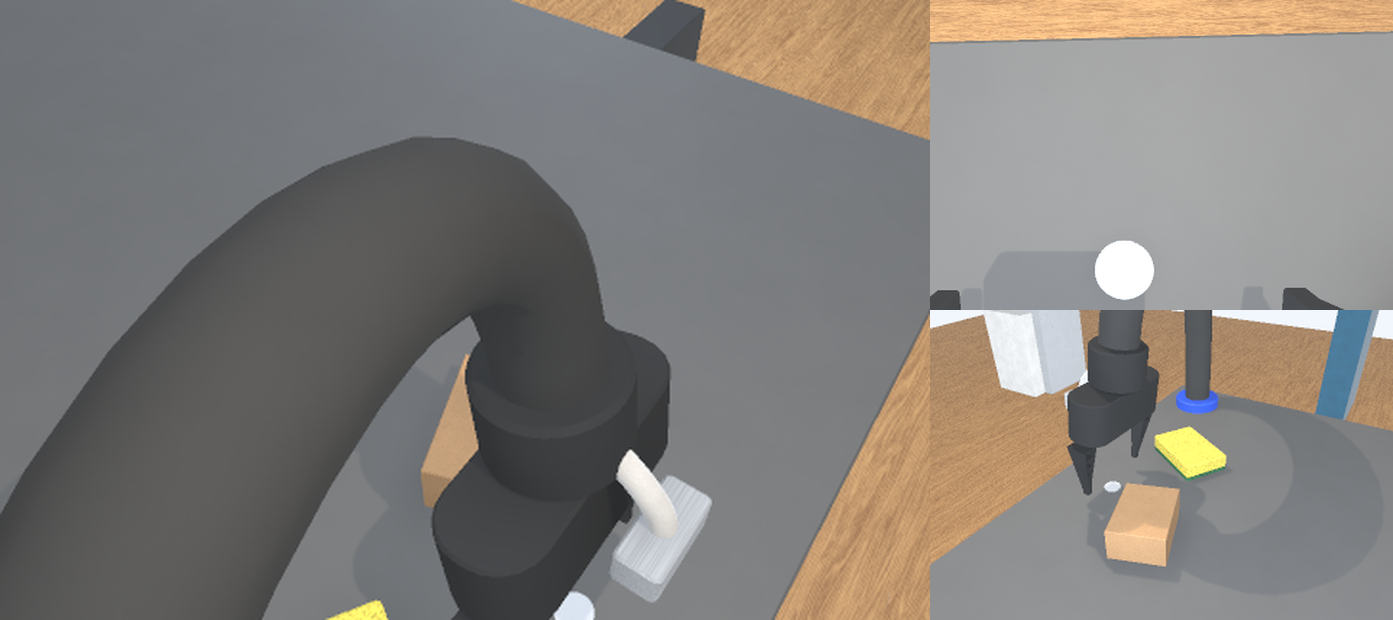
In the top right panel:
Quick sanity check: is the coin located at 1123,269 closer than 1 cm to the end effector tips?
A. No
B. Yes
-> A. No
